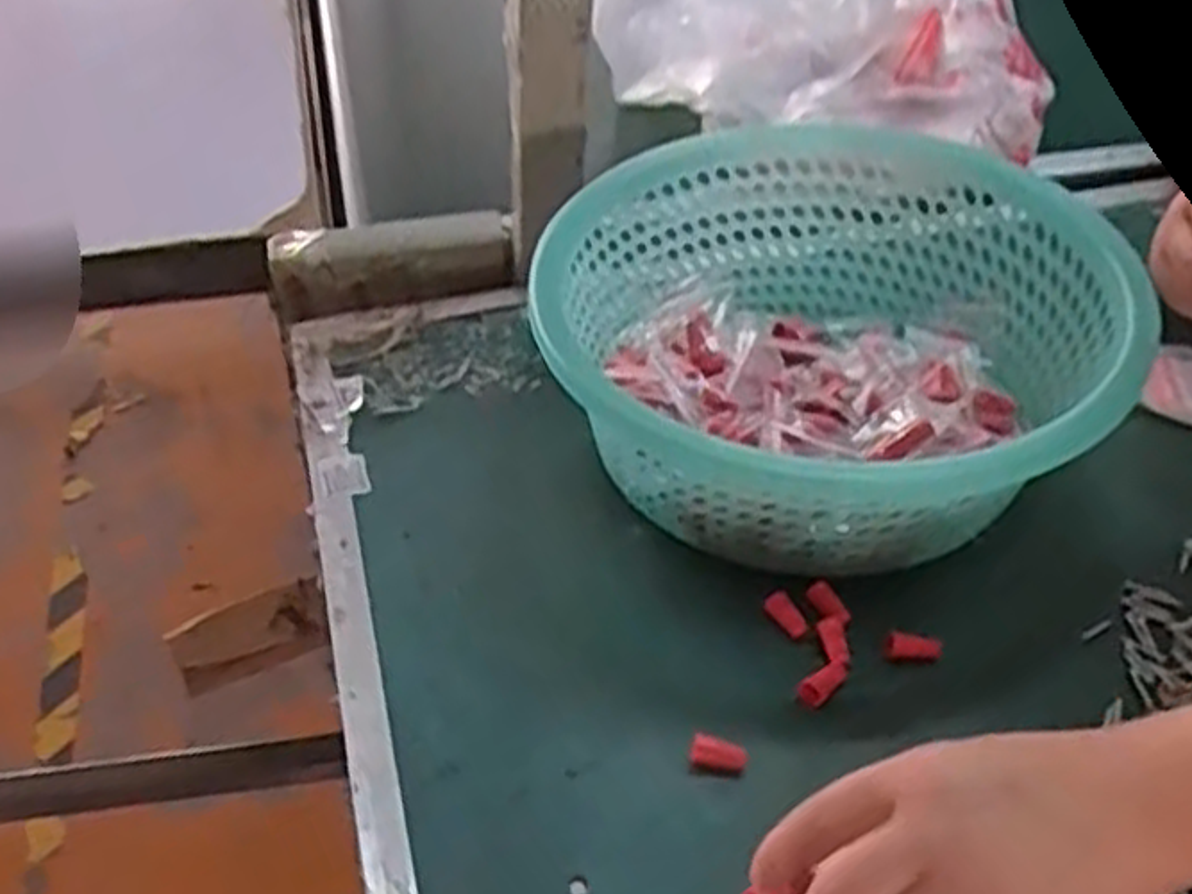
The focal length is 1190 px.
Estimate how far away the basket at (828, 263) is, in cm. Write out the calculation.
Edges: (534, 342), (1161, 342)
Actual span ≈ 32.1 cm
Apparent span = 1161 - 534 = 627 px
Distance from the camera = focal length · actual span / apparent span = 1190 · 32.1 / 627 = 60.9 cm
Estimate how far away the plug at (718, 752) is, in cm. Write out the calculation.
Edges: (688, 749), (747, 764)
Actual span ≈ 2.6 cm
Apparent span = √((747 - 688)² + (764 - 749)²) = 61 px
Distance from the camera = focal length · actual span / apparent span = 1190 · 2.6 / 61 = 50.7 cm
